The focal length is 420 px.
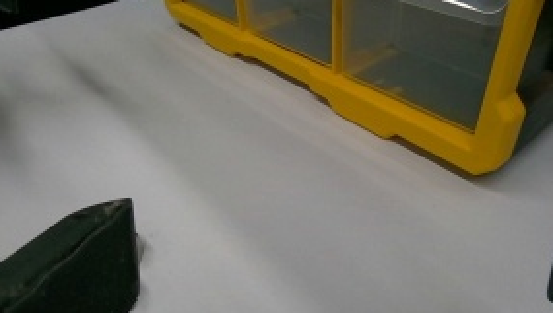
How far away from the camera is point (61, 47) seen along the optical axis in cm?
46.9

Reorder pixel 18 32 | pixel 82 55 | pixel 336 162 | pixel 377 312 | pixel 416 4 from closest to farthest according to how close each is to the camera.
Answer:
pixel 377 312, pixel 416 4, pixel 336 162, pixel 82 55, pixel 18 32

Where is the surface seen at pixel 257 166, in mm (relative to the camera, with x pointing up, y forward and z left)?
(-7, 277, 12)

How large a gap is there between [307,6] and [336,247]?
7.21 inches

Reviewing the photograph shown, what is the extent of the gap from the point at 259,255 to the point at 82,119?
0.209m

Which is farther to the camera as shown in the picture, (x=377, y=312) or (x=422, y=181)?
(x=422, y=181)

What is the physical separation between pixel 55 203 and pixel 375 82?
220 mm

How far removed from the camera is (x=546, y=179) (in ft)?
0.787

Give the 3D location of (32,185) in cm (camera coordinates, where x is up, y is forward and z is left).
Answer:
(-1.9, 28.3, 16.0)

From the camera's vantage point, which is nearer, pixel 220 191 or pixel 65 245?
pixel 65 245

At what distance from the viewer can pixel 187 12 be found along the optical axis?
0.451m

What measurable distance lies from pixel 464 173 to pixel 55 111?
1.046ft

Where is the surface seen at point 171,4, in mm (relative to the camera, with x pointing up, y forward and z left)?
(163, 473, 113)

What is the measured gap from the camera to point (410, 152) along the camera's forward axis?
27.2cm

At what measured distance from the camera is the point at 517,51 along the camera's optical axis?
195 millimetres

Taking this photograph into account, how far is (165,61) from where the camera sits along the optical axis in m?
0.417

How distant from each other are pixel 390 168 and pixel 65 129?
0.811ft

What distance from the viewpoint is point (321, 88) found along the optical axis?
1.044 feet

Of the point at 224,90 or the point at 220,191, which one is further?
the point at 224,90

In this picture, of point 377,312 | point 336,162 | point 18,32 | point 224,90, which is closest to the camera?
point 377,312

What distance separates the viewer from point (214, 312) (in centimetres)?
19.4

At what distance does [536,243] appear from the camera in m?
0.205

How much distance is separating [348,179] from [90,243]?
205 millimetres
